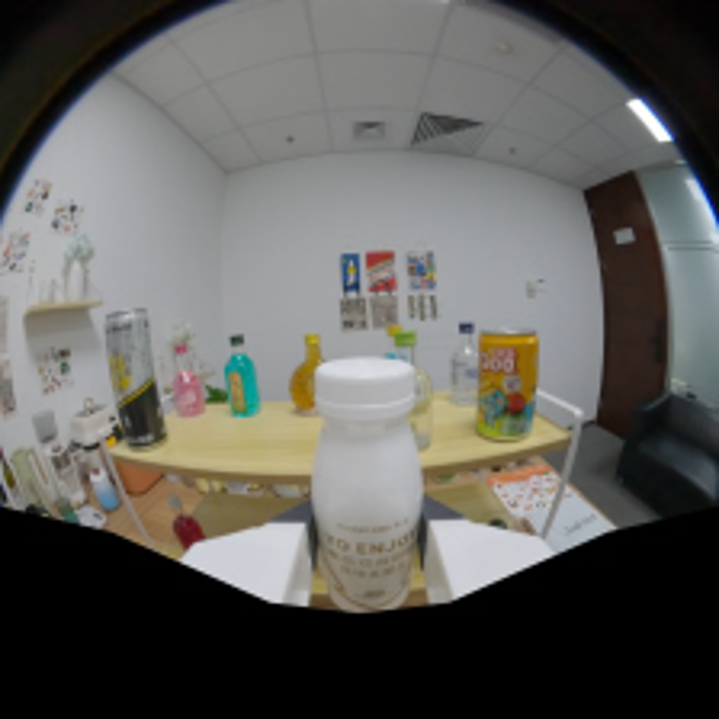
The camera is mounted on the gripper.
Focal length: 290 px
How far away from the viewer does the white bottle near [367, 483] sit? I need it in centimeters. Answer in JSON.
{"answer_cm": 8.7}
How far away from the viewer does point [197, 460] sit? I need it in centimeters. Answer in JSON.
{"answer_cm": 20.8}
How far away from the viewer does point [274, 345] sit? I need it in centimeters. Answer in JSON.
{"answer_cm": 204.8}
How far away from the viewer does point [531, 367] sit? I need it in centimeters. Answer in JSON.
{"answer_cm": 19.4}
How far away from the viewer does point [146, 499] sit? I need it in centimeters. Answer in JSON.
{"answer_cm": 55.0}
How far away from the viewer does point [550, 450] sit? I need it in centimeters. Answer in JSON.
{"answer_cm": 19.5}
